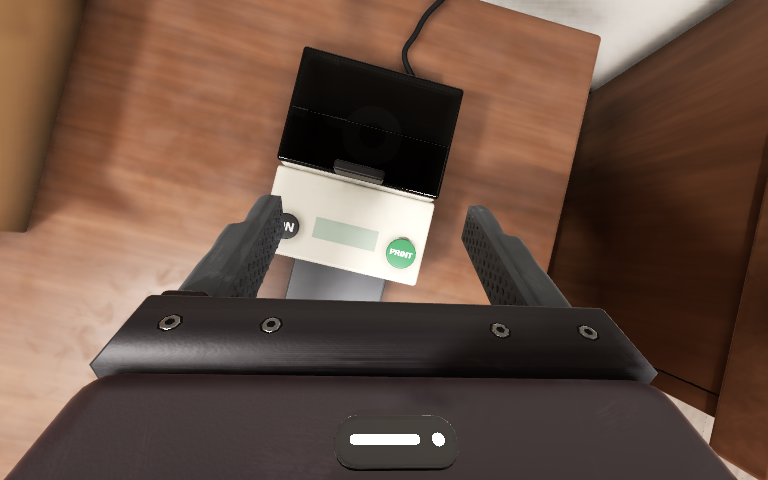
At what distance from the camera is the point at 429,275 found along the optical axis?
0.359 metres

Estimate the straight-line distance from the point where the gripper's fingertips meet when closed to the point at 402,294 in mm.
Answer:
208

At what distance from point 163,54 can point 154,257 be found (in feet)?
0.701

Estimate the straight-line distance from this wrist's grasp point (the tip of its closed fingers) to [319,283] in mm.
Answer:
196

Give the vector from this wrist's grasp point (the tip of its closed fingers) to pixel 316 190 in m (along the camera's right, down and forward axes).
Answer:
(-0.054, -0.031, 0.114)

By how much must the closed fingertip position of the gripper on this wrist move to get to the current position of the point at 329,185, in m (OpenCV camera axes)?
(-0.043, -0.036, 0.115)

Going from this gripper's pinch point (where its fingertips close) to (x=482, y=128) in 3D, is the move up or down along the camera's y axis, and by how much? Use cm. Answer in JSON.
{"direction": "up", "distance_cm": 11.4}

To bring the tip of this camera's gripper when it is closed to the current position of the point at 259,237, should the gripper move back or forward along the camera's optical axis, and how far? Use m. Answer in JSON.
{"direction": "back", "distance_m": 0.039}

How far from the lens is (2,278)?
33.0 centimetres

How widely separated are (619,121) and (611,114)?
26 millimetres

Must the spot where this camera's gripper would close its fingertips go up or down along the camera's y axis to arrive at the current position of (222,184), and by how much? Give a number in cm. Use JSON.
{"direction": "up", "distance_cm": 4.8}

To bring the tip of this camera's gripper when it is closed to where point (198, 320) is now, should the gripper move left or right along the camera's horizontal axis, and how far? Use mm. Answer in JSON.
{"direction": "left", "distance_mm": 35}

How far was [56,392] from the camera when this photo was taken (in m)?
0.334

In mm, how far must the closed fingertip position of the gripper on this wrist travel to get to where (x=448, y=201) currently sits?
214

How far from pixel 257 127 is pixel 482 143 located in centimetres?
24.7

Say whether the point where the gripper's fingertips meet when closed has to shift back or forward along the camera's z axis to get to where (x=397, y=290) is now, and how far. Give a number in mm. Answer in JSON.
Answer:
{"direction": "forward", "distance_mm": 194}

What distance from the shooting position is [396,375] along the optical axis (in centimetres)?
6.3

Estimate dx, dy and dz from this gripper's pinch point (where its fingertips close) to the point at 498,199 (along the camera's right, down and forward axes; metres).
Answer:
(0.133, -0.034, 0.201)

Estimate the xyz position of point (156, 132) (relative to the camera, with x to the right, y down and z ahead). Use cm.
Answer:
(-23.9, -11.3, 34.1)

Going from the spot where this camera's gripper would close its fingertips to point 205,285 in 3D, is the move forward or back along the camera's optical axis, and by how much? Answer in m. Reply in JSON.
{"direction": "back", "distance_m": 0.067}
